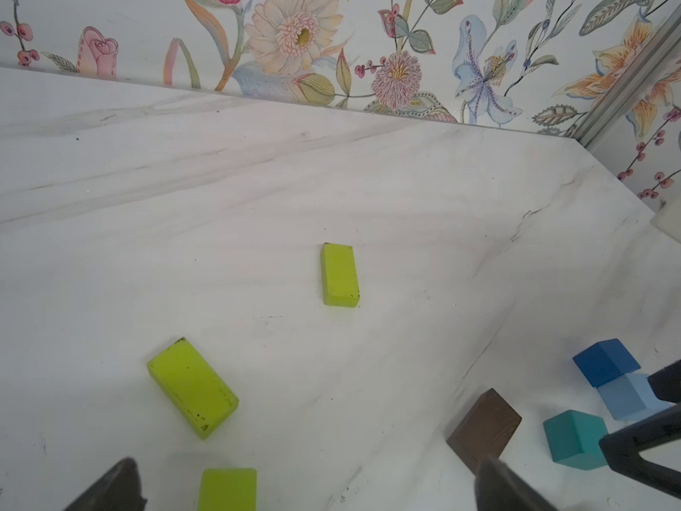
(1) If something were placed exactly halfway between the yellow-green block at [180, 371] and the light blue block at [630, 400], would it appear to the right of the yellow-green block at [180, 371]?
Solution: Yes.
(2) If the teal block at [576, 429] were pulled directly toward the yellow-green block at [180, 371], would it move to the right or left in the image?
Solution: Left.
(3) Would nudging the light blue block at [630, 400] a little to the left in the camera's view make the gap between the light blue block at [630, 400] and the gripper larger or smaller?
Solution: Smaller.
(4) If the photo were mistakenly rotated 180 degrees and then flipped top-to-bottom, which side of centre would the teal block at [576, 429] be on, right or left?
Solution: Left.
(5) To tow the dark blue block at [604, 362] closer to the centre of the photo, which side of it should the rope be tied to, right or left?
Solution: Left.
